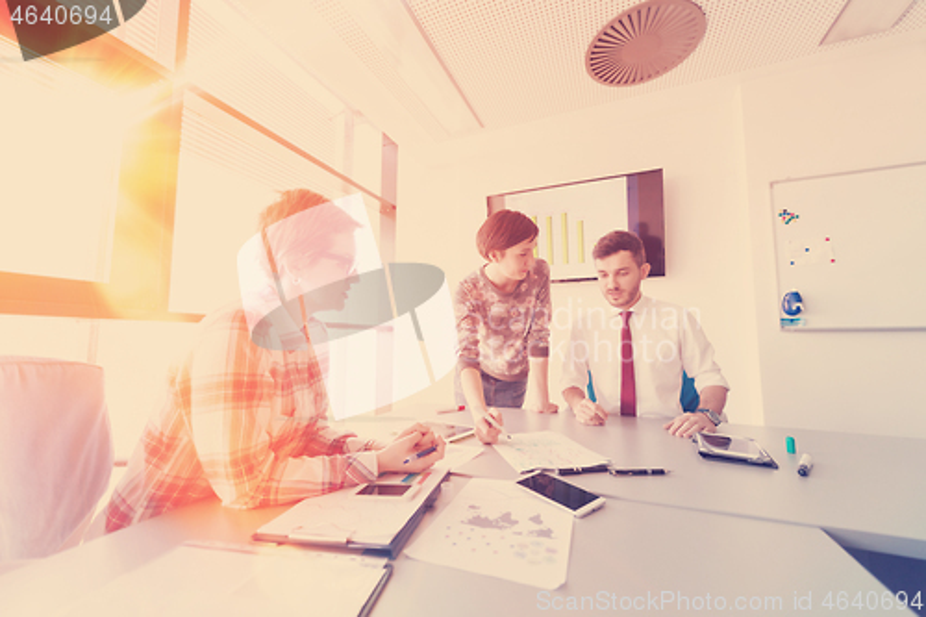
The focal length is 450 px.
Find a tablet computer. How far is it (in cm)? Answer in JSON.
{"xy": [734, 449], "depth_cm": 97.0}
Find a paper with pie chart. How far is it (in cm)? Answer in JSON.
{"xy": [499, 536], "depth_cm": 63.9}
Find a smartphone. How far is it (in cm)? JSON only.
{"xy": [562, 493], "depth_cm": 76.2}
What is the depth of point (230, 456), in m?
0.709
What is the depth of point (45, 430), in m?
0.754
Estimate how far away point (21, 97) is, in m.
1.339
